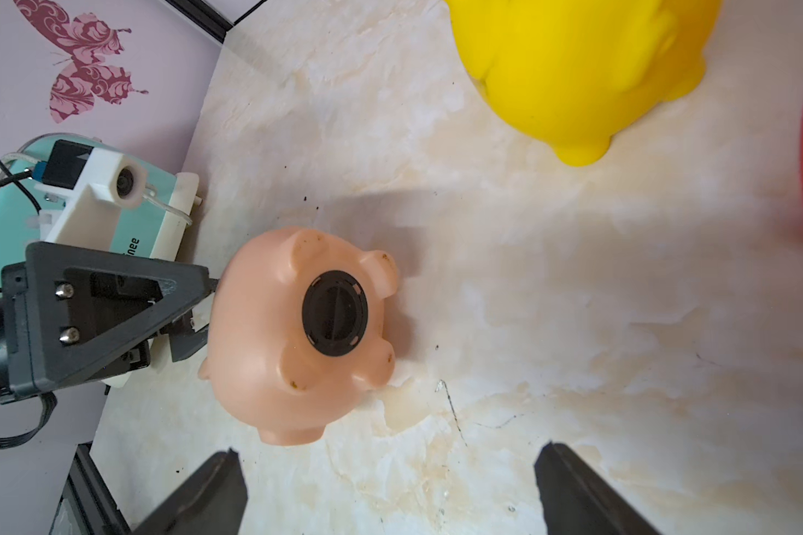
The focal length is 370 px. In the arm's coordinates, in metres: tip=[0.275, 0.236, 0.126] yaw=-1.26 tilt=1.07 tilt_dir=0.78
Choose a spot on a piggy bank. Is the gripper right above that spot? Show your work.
Piggy bank: pixel (299, 351)
Spot straight below the gripper: (546, 460)
Offset right in the picture ≈ -0.076 m
Offset up in the picture ≈ 0.042 m
Picture right, in the arm's axes = (cos(yaw), sin(yaw)) = (cos(-1.26), sin(-1.26)) = (0.306, -0.952)
Picture up, in the arm's axes = (-sin(yaw), cos(yaw)) = (0.952, 0.306)
Move = offset right × picture right + offset up × picture up = -0.076 × (0.306, -0.952) + 0.042 × (0.952, 0.306) = (0.017, 0.085) m
Goal = tip + move = (0.275, 0.236) + (0.017, 0.085) = (0.292, 0.321) m
Distance to move = √(0.017² + 0.085²) = 0.087 m
Lined up (within 0.02 m)? 0.087 ≥ 0.02, so no
